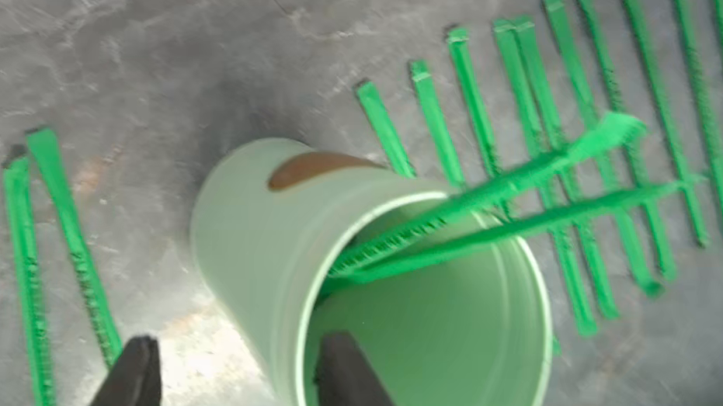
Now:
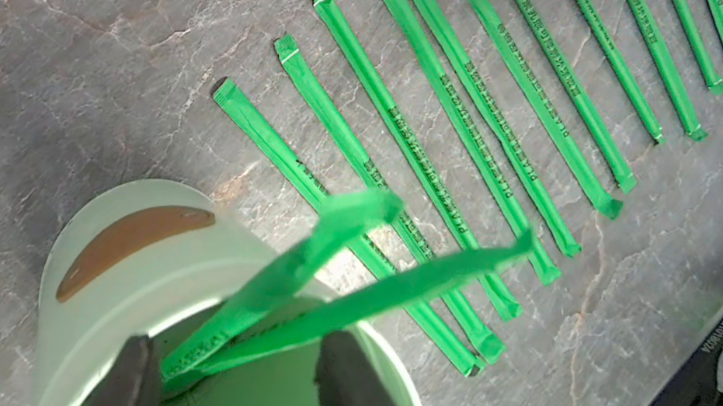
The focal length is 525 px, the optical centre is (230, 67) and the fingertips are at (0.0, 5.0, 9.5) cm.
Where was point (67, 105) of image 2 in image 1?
[249, 64]
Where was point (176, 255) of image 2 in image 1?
[384, 174]
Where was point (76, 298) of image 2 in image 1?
[297, 188]
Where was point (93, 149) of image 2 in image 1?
[259, 103]
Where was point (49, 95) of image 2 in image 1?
[238, 52]
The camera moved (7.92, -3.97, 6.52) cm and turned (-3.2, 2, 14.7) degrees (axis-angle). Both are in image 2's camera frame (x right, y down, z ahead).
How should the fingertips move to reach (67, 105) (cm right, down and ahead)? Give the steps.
Same point in image 1: (249, 64)
Lens distortion: small
Corrected for the turn = (249, 64) rotated by (3.2, -2, -14.7) degrees = (226, 33)
Shift in x = 226 - 67 = 159 px
Pixels from centre = 226 - 230 = -4 px
Depth = (focal length * move right - pixels from centre * move ahead) / shift = (525 * 7.92 - (-4) * 6.52) / 159 = (4158 - (-26.08)) / 159 = 4184.08 / 159 = 26.3 cm
Right of the camera = (x - centre x) * depth / focal length = (67 - 230) * 26.3 / 525 = -8.2 cm
Down from the camera = (y - centre y) * depth / focal length = (105 - 67) * 26.3 / 525 = 1.9 cm
From the fingertips = (right, down, depth) - fingertips = (-8.2, 1.9, 26.3) - (0.0, 5.0, 9.5) = (-8.2, -3.1, 16.8) cm
Between the fingers? no
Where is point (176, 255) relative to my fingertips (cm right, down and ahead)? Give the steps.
Same point in image 1: (384, 174)
Lens distortion: small
Corrected for the turn = (384, 174) rotated by (3.2, -2, -14.7) degrees = (381, 104)
Shift in x = 381 - 176 = 205 px
Pixels from centre = 381 - 230 = 151 px
Depth = (focal length * move right - pixels from centre * move ahead) / shift = (525 * 7.92 - 151 * 6.52) / 205 = (4158 - 984.52) / 205 = 3173.48 / 205 = 15.5 cm
Right of the camera ≈ -1.6 cm
Down from the camera ≈ 5.2 cm
From the fingertips = (right, down, depth) - fingertips = (-1.6, 5.2, 15.5) - (0.0, 5.0, 9.5) = (-1.6, 0.2, 6.0) cm
Between the fingers? no
